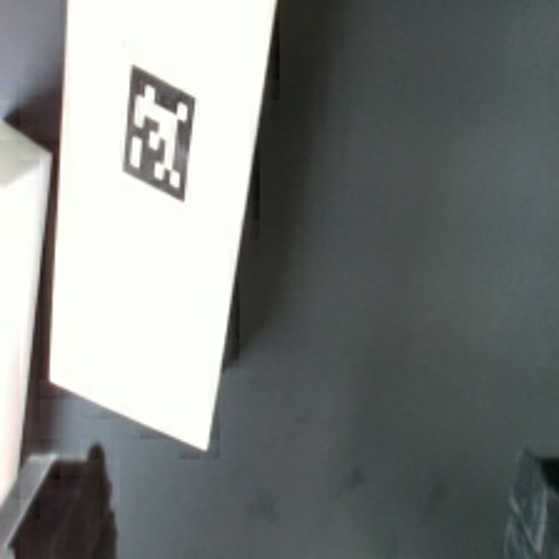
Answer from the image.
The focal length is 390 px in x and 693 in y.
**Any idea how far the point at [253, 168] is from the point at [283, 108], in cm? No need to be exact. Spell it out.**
two centimetres

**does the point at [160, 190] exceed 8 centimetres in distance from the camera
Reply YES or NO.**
YES

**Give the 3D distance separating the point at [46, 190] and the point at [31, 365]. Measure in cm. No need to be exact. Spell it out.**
five centimetres

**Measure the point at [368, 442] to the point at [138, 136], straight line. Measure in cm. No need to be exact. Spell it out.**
twelve centimetres

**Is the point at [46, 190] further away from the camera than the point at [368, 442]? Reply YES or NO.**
NO

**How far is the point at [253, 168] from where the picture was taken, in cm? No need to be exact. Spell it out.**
sixteen centimetres

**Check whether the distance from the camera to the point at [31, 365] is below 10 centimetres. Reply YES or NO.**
NO

